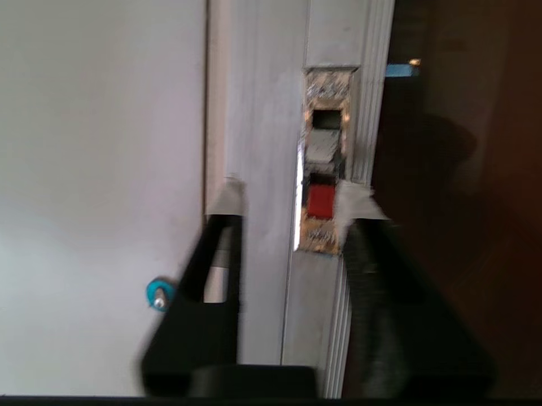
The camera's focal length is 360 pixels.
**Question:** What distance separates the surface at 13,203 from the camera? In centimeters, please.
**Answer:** 50.0 centimeters

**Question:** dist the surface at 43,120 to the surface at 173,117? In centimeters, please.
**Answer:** 18.4 centimeters

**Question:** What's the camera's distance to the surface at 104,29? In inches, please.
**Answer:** 16.2 inches

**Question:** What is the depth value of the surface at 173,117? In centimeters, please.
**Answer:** 42.0 centimeters

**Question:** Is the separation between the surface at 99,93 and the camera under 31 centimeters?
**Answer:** no

